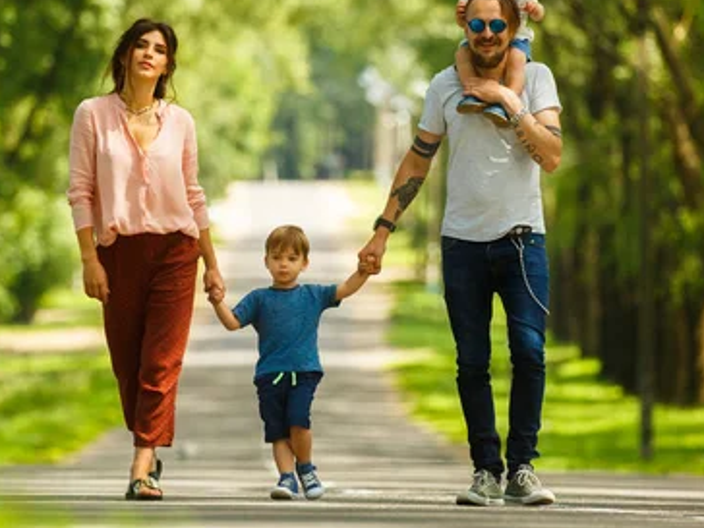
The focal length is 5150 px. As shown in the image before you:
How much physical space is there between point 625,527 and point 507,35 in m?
3.63

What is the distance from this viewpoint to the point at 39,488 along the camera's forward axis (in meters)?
23.9

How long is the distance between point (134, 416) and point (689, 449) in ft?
122

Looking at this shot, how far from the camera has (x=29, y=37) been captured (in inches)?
2853

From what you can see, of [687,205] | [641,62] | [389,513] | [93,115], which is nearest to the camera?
[389,513]

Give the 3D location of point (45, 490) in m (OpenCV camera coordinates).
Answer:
(-1.39, 1.02, 23.29)

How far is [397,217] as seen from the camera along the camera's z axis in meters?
21.2

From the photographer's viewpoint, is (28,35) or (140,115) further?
(28,35)

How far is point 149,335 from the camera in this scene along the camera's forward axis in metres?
21.1

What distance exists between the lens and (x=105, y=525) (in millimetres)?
16061

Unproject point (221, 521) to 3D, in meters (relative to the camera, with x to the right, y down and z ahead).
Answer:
(-0.42, 0.84, 16.77)

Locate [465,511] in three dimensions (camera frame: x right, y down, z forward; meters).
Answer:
(0.41, 0.89, 18.47)

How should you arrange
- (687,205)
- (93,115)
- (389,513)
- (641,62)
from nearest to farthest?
(389,513) < (93,115) < (641,62) < (687,205)

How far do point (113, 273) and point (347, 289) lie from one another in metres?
1.10

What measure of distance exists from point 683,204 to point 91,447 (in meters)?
10.8

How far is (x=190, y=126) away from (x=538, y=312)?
2.04 m

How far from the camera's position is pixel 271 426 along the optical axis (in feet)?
71.5

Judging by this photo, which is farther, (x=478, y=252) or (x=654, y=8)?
(x=654, y=8)

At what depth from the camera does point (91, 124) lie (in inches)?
830

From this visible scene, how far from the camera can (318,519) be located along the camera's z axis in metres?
16.8

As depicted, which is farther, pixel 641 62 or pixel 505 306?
pixel 641 62

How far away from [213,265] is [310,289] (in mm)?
427

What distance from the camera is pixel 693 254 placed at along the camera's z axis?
239ft
